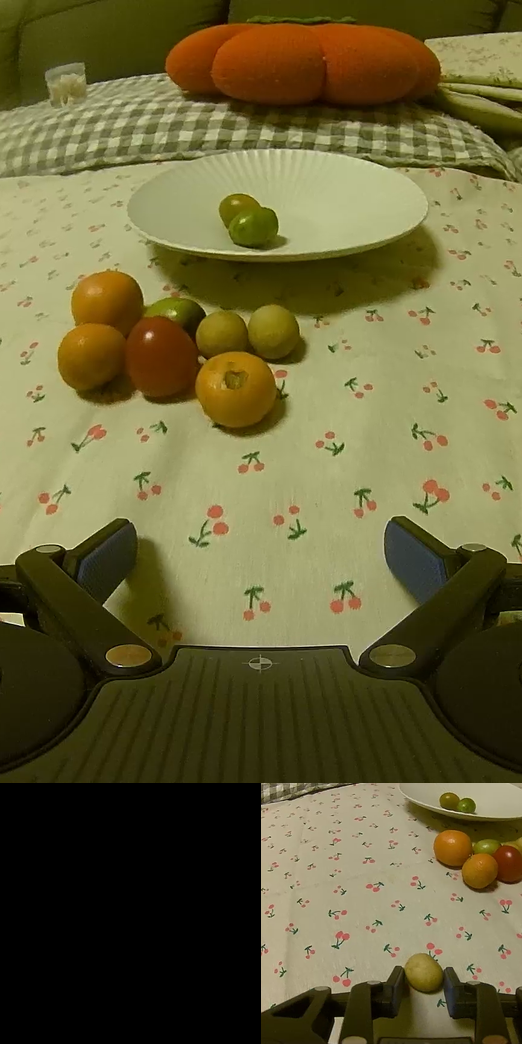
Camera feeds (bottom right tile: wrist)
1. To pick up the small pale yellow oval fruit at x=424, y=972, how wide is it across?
approx. 23 mm
